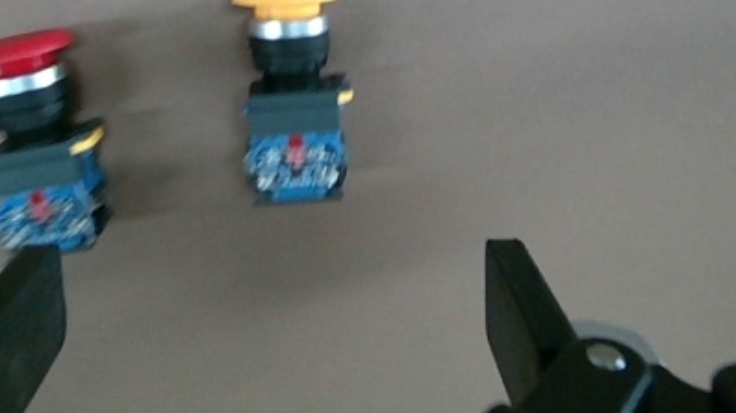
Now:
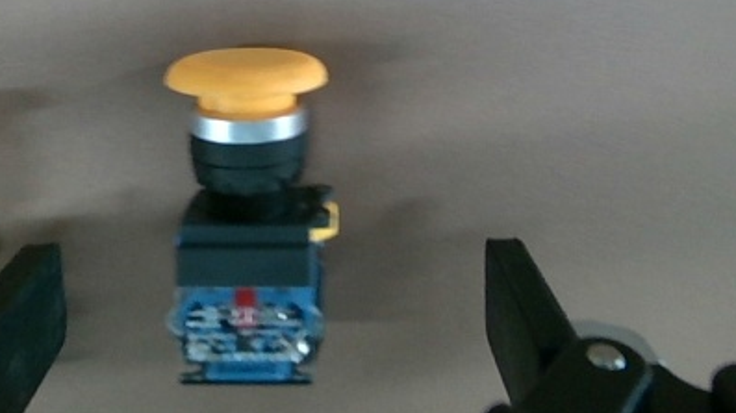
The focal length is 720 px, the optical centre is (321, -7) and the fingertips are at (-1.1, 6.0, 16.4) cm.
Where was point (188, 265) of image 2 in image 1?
[255, 123]
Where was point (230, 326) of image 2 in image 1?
[286, 163]
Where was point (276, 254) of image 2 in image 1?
[315, 112]
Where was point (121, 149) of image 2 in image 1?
[193, 58]
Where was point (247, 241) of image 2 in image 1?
[295, 105]
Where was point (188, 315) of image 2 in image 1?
[257, 158]
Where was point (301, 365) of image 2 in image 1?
[334, 188]
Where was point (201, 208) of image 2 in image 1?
[260, 84]
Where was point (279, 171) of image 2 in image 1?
[313, 56]
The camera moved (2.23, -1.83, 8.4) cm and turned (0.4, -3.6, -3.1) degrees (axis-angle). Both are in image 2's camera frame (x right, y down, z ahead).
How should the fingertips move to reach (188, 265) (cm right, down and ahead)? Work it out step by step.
In image 1: (255, 123)
Lens distortion: small
Corrected for the turn = (255, 123) rotated by (-0.4, 3.6, 3.1) degrees = (293, 125)
Parallax in y = 125 - 265 = -140 px
Pixels from centre = 125 - (-7) = 132 px
Depth = (focal length * move down - pixels from centre * move ahead) / parallax = (720 * (-1.83) - 132 * 8.4) / (-140) = (-1317.6 - 1108.8) / (-140) = -2426.4 / (-140) = 17.3 cm
Right of the camera = (x - centre x) * depth / focal length = (188 - 321) * 17.3 / 720 = -3.2 cm
Down from the camera = (y - centre y) * depth / focal length = (265 - (-7)) * 17.3 / 720 = 6.5 cm
From the fingertips = (right, down, depth) - fingertips = (-3.2, 6.5, 17.3) - (-1.1, 6.0, 16.4) = (-2.1, 0.5, 0.9) cm
Between the fingers? maybe
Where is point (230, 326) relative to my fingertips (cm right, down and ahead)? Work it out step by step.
In image 1: (286, 163)
Lens distortion: small
Corrected for the turn = (286, 163) rotated by (-0.4, 3.6, 3.1) degrees = (322, 167)
Parallax in y = 167 - 326 = -159 px
Pixels from centre = 167 - (-7) = 174 px
Depth = (focal length * move down - pixels from centre * move ahead) / parallax = (720 * (-1.83) - 174 * 8.4) / (-159) = (-1317.6 - 1461.6) / (-159) = -2779.2 / (-159) = 17.5 cm
Right of the camera = (x - centre x) * depth / focal length = (230 - 321) * 17.5 / 720 = -2.2 cm
Down from the camera = (y - centre y) * depth / focal length = (326 - (-7)) * 17.5 / 720 = 8.1 cm
From the fingertips = (right, down, depth) - fingertips = (-2.2, 8.1, 17.5) - (-1.1, 6.0, 16.4) = (-1.1, 2.1, 1.1) cm
Between the fingers? no
